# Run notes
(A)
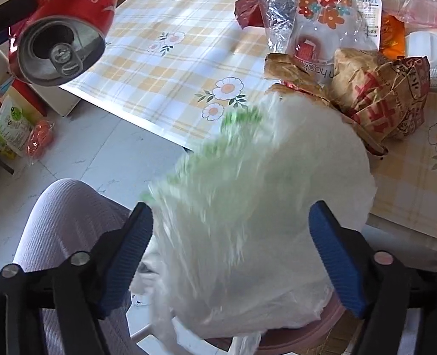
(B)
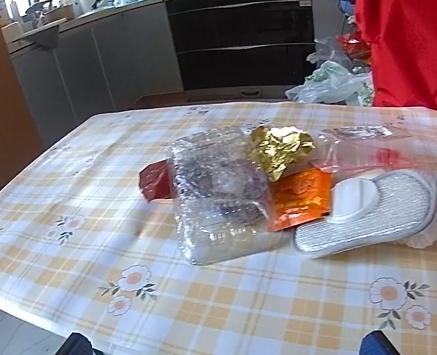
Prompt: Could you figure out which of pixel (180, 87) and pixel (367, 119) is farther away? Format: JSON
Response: {"result": "pixel (180, 87)"}

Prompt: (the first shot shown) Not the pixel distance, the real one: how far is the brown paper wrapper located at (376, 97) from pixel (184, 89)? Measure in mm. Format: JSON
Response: {"result_mm": 236}

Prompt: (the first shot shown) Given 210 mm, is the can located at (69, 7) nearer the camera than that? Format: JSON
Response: {"result": true}

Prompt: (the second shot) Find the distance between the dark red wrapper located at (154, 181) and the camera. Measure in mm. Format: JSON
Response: {"result_mm": 433}

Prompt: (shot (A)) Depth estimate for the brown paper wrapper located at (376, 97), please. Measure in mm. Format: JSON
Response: {"result_mm": 185}

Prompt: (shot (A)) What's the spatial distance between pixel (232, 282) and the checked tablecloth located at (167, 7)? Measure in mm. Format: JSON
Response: {"result_mm": 525}

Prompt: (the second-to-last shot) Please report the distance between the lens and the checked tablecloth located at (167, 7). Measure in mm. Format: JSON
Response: {"result_mm": 453}

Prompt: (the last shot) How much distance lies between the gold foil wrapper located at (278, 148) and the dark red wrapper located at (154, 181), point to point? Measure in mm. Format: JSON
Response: {"result_mm": 186}

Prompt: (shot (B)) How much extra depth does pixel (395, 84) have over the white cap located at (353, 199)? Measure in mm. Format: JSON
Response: {"result_mm": 290}

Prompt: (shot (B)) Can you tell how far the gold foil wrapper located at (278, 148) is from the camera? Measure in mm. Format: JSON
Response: {"result_mm": 492}

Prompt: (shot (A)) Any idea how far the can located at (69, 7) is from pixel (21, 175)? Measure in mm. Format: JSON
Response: {"result_mm": 1442}

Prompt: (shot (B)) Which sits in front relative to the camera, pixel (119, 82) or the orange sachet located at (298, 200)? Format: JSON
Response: {"result": "orange sachet located at (298, 200)"}

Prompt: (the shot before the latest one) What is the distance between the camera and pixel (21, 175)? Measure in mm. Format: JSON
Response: {"result_mm": 1129}

